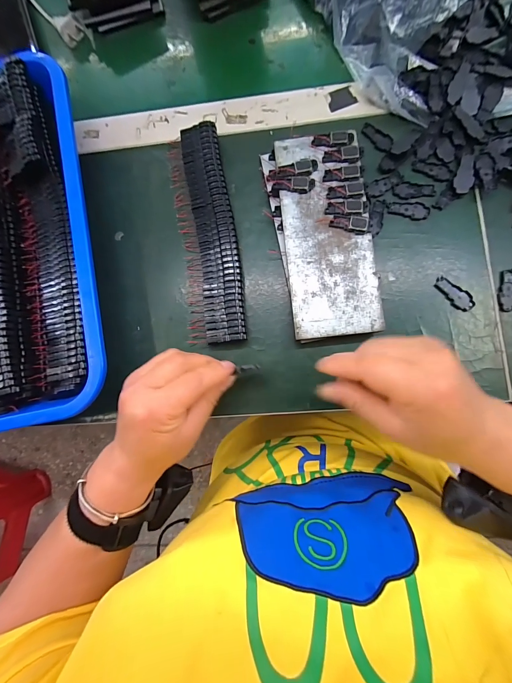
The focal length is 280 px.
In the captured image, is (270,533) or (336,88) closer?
(270,533)

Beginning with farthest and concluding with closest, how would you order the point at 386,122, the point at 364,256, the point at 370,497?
the point at 386,122, the point at 364,256, the point at 370,497

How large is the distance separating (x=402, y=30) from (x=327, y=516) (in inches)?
16.40

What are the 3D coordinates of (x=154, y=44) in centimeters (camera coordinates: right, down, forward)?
(-12.7, -37.3, 35.5)

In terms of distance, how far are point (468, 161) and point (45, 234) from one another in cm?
41.1

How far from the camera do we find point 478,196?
27.1 centimetres

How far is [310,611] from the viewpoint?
175 millimetres

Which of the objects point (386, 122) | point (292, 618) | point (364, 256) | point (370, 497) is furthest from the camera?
point (386, 122)

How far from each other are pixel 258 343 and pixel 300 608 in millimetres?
192

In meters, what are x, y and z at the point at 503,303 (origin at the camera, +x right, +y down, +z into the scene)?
(0.227, -0.035, 0.259)

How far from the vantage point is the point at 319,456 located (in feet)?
0.958

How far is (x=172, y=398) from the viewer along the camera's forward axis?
200mm

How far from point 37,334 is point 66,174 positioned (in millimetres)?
152

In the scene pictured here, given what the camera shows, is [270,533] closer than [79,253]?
Yes

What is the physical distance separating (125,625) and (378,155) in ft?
1.396

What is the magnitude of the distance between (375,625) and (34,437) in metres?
1.351

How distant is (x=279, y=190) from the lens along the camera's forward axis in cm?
27.3

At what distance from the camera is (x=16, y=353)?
0.827ft

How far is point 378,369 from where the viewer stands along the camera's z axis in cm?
17.3

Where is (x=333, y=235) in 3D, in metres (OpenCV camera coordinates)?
(0.073, -0.099, 0.265)

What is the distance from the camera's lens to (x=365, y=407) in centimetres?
19.8

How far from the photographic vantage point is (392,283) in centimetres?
27.1
